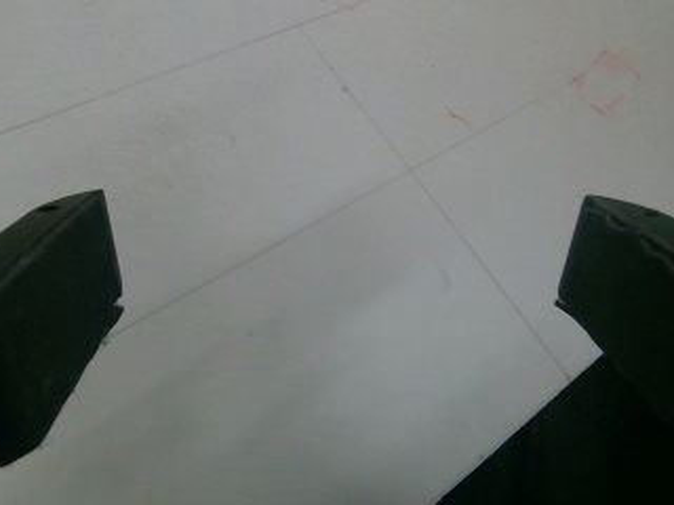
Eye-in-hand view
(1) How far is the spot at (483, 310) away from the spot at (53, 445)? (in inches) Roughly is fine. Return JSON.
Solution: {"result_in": 6}
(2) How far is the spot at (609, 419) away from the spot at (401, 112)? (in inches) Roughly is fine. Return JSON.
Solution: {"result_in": 6}
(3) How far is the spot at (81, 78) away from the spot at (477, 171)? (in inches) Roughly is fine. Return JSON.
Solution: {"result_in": 7}
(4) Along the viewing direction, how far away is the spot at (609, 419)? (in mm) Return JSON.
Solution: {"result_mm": 182}
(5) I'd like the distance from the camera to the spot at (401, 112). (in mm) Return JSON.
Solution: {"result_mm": 216}
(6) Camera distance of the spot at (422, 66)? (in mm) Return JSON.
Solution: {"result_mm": 229}
